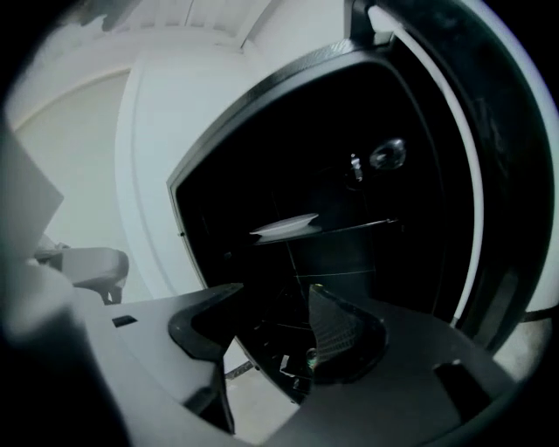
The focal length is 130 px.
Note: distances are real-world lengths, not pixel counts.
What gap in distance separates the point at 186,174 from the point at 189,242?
0.392 ft

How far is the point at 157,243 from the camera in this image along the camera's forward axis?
1.524 ft

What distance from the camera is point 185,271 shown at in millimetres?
506

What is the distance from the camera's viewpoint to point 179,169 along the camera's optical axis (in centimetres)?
17.7

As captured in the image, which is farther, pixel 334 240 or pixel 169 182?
pixel 334 240

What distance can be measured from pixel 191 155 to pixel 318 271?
1.550 feet

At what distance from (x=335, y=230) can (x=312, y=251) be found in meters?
0.263

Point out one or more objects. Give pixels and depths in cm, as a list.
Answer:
- white plate (285, 227): 29.4 cm

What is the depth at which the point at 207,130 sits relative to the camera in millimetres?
130

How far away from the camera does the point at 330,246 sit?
1.334ft

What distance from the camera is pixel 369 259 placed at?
0.350 metres

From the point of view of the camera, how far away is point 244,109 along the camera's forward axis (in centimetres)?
10.3

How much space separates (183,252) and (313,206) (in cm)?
58.5

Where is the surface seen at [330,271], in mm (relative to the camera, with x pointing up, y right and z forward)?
(-167, 172, 420)

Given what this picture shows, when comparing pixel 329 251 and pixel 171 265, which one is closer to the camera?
pixel 329 251

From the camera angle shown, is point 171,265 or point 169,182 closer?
point 169,182

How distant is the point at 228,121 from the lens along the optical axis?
0.115 metres

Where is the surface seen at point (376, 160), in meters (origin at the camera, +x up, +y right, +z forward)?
(0.059, 0.093, 0.103)
